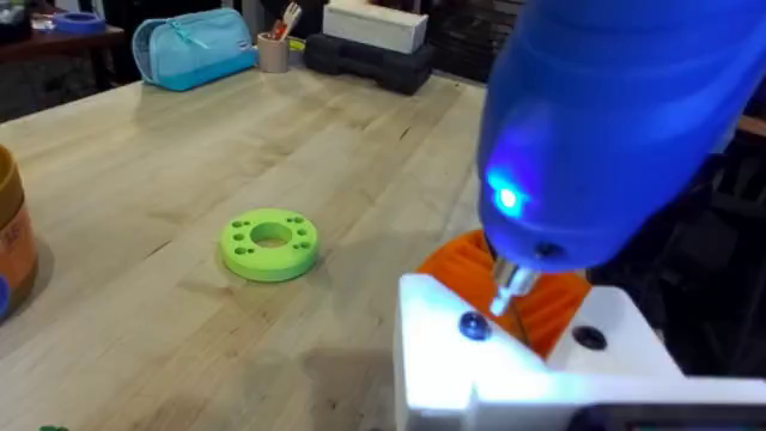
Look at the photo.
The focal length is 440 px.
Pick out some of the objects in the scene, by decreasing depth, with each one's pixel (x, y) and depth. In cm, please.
blue tape roll: [68, 22], 124.2 cm
white box: [385, 28], 85.0 cm
black case: [393, 71], 83.2 cm
beige cup: [273, 54], 82.6 cm
light blue pouch: [186, 52], 69.4 cm
green ring: [239, 249], 39.3 cm

